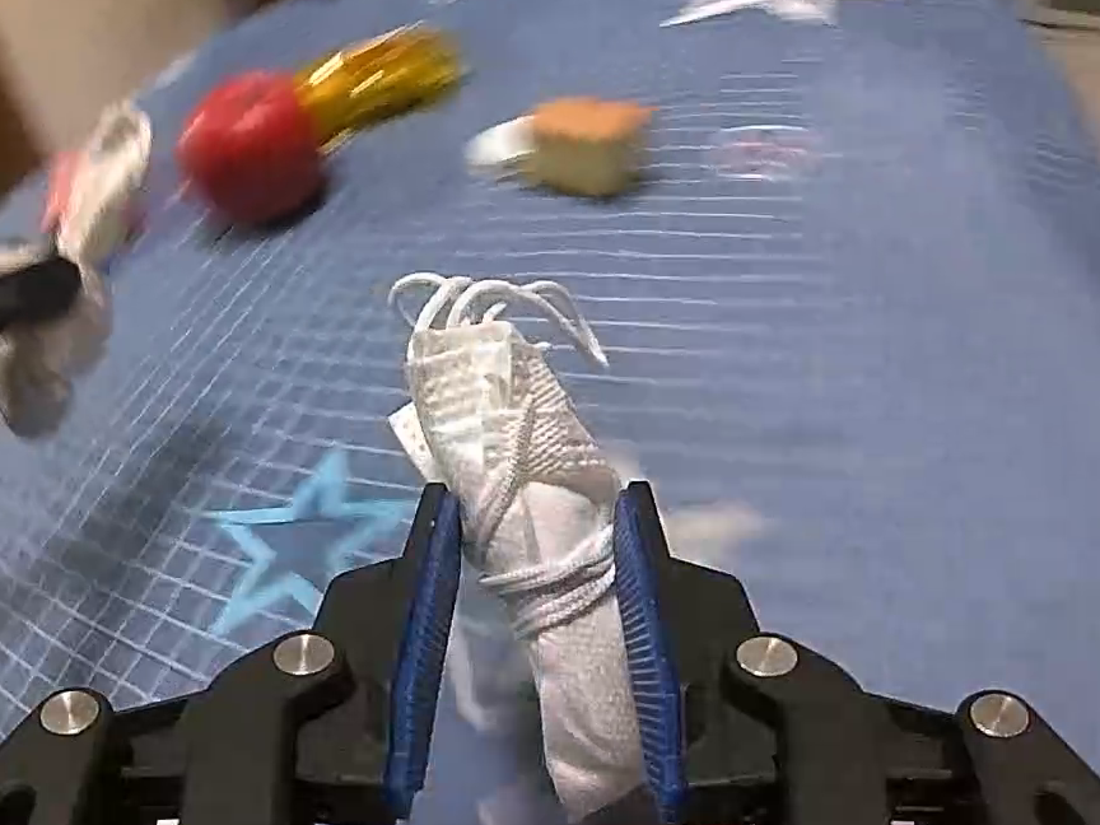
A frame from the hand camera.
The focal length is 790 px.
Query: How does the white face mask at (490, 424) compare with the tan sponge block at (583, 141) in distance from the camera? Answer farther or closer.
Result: Closer.
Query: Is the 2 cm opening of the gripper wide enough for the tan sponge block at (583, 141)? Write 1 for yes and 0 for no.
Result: 0
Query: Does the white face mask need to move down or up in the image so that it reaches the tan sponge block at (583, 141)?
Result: Up.
